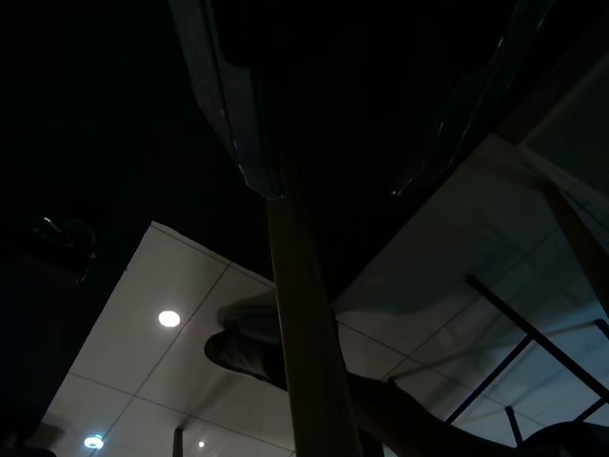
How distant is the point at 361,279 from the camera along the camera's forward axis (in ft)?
3.016

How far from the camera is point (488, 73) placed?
0.215 ft

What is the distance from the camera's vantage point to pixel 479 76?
0.066m

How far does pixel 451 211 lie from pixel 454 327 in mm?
354

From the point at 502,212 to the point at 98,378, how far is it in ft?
3.753

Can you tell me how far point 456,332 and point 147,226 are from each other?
0.832 meters

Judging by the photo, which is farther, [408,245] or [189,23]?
[408,245]

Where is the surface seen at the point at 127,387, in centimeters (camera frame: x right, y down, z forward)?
(-50.5, 43.5, 109.5)

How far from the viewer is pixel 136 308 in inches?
36.62

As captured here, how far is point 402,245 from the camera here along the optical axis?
2.873ft

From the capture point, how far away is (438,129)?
76mm

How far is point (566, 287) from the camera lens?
95.4cm

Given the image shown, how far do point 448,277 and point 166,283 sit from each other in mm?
682

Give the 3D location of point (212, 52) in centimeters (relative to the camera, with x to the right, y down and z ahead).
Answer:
(-1.5, -3.1, 6.3)

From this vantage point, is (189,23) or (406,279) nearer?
(189,23)

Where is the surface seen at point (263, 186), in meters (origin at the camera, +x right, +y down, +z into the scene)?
(-0.009, -0.012, 0.092)

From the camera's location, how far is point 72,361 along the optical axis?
1019 millimetres

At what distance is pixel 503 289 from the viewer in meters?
0.953

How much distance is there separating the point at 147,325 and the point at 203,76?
1.003 m

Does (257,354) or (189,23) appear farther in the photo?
(257,354)

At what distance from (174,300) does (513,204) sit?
2.695 feet
